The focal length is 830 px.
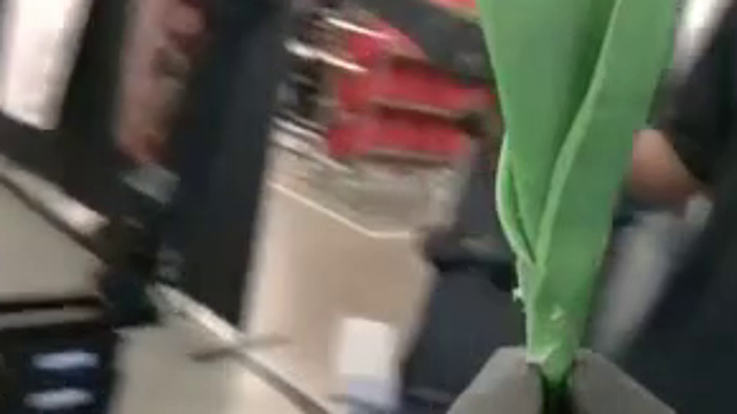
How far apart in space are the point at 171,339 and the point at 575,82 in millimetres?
2911

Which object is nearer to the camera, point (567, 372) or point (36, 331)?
point (567, 372)

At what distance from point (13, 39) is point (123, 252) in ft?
10.97

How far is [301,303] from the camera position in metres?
3.48

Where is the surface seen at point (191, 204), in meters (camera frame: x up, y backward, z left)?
(0.002, -0.922, 0.186)

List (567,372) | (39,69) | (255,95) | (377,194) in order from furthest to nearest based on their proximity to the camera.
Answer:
(377,194) > (39,69) > (255,95) > (567,372)

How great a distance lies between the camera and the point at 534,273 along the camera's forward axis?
0.319ft

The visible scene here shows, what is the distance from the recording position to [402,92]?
5.17m

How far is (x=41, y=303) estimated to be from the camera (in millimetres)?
877

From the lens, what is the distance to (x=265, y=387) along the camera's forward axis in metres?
2.68

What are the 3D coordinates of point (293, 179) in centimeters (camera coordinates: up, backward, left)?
(16.1, -501.6, 42.4)

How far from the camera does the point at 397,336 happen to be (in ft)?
4.61

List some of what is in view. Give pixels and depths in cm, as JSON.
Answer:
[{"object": "green stem", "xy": [565, 64], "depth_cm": 9.8}]

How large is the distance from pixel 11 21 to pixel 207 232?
164.3 centimetres

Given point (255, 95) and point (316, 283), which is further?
point (316, 283)

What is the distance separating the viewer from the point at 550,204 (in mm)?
97

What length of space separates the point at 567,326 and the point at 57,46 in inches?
150.47

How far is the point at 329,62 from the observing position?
5.21m
